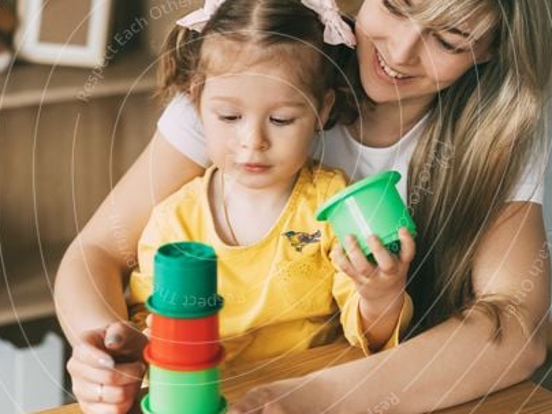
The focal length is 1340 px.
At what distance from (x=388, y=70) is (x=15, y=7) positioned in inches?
24.5

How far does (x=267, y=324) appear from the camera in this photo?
947 millimetres

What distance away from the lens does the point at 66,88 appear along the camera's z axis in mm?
1439

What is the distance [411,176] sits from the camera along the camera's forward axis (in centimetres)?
102

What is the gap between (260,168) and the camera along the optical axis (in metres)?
0.94

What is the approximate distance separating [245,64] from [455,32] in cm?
16

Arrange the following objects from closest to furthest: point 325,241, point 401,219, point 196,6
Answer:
point 401,219 < point 325,241 < point 196,6

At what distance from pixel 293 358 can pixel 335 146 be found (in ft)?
0.62

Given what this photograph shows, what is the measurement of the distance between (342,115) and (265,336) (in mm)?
175

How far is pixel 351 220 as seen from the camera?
2.60 ft

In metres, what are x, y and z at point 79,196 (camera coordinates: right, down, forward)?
(-0.23, -0.01, 1.57)

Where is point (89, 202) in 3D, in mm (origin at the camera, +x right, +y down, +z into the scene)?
(-220, -5, 1577)

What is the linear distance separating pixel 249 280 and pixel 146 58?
2.06 feet

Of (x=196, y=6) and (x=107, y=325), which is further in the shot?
(x=196, y=6)

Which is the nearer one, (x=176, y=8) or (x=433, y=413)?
(x=433, y=413)

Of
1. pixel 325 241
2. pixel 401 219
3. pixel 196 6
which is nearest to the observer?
pixel 401 219

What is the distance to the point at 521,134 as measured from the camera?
1.01 metres

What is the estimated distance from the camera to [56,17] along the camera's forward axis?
1.47 meters

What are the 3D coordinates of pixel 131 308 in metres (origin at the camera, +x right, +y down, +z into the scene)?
(-0.11, 0.08, 1.02)

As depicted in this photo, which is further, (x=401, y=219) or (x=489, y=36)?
(x=489, y=36)

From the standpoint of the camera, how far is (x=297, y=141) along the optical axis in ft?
3.05

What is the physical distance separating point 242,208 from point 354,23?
160 mm

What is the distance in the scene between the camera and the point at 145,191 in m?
1.03
